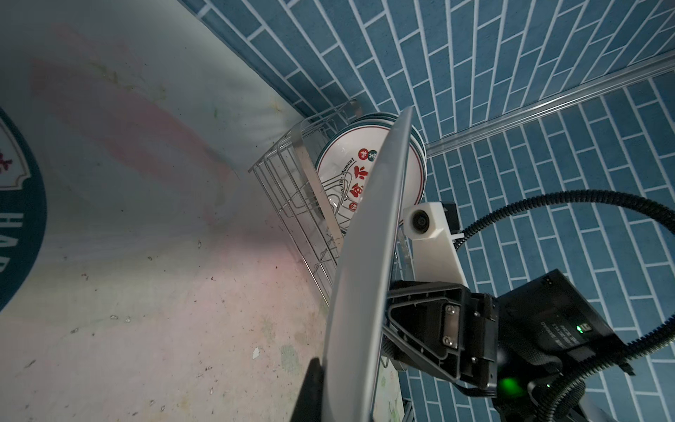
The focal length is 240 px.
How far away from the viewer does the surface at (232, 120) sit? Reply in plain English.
32.8 centimetres from the camera.

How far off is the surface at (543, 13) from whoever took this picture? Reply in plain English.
40.5 centimetres, roughly.

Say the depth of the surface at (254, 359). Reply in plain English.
I'd estimate 28.1 centimetres.

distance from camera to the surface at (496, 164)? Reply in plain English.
Looks like 70.5 centimetres.

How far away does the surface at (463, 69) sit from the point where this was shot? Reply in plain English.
Approximately 49.8 centimetres.

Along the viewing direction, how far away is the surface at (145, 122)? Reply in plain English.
It's 22.9 centimetres away.

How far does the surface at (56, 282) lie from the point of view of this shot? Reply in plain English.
15.8 centimetres.

